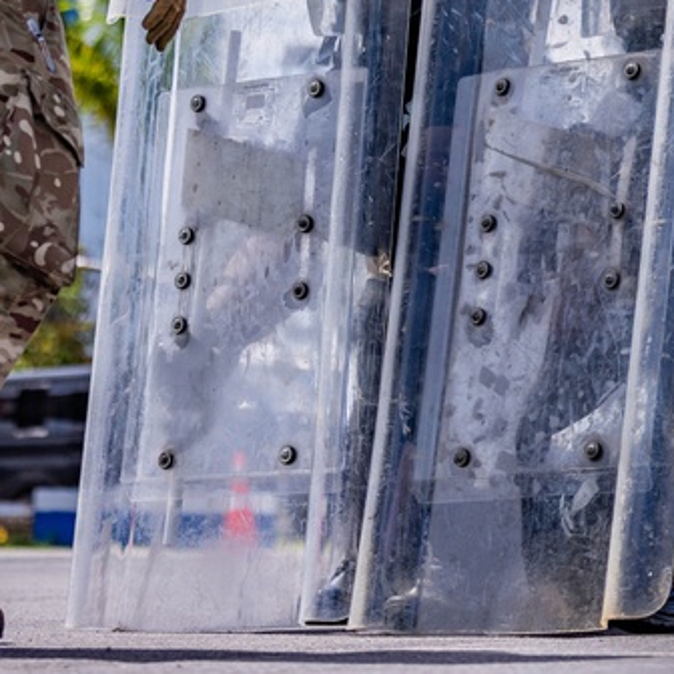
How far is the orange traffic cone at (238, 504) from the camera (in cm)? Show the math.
Opposite edges: (241, 451), (228, 542)
True span: about 15.4 cm
Span in the image = sqrt((241 - 228)^2 + (542 - 451)^2) = 92 px
Focal length: about 2680 px
Distance from the camera = focal length * true span / span in the image = 2680 * 15.4 / 92 = 448.6 cm
